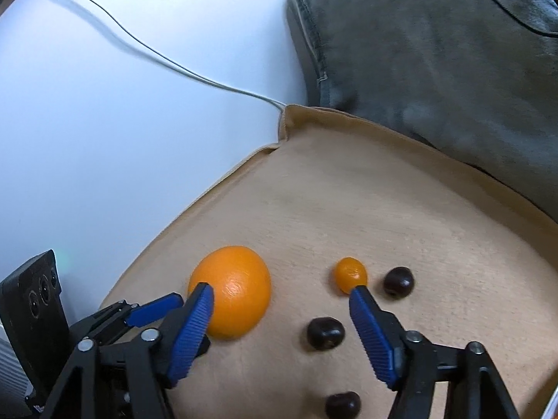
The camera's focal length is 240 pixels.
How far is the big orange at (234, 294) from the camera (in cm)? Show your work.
Actual span ≈ 6.4 cm
Edge pixels: (213, 251), (251, 329)
Span in pixels = √((251 − 213)² + (329 − 251)²) = 87 px
Distance = focal length × actual span ÷ span in pixels = 240 × 6.4 ÷ 87 = 17.7 cm
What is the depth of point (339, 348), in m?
0.15
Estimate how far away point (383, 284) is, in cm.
15.8
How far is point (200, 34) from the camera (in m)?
0.18
